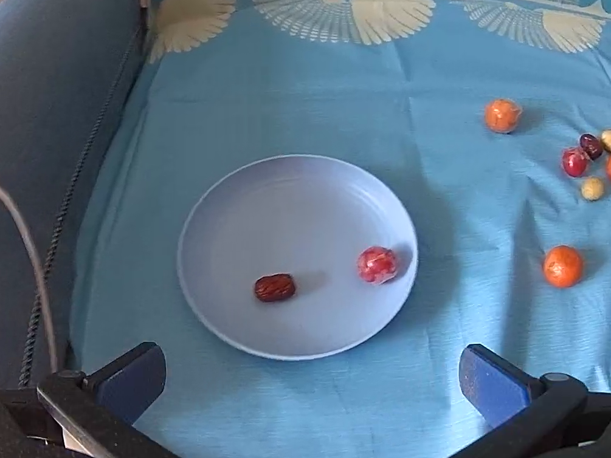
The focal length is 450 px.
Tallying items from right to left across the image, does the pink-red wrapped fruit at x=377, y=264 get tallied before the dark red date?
yes

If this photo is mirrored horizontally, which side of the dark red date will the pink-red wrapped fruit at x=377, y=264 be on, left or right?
left

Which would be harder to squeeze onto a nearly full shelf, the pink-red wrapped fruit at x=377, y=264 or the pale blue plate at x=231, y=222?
the pale blue plate

